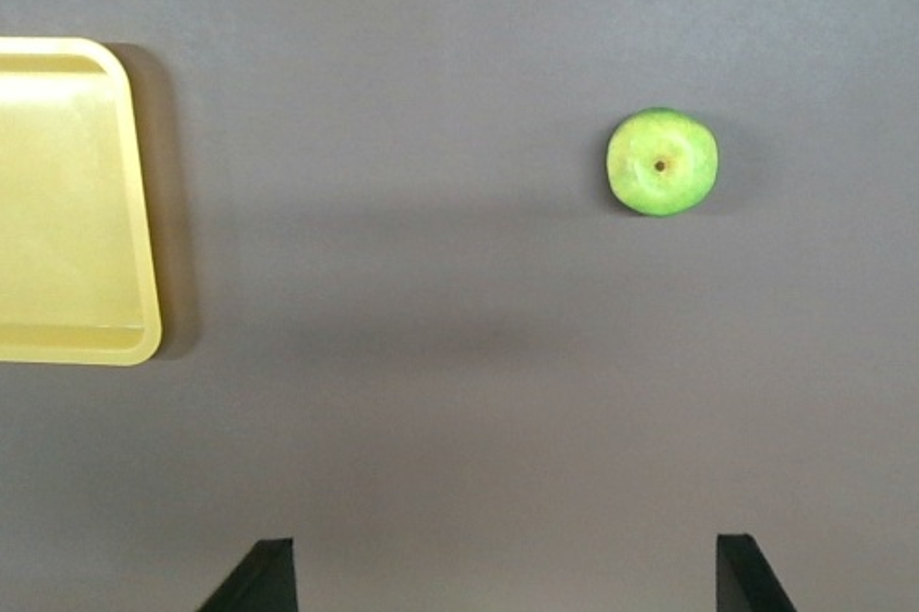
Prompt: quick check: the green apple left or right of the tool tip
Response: right

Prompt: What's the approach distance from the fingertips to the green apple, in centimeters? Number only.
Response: 34.6

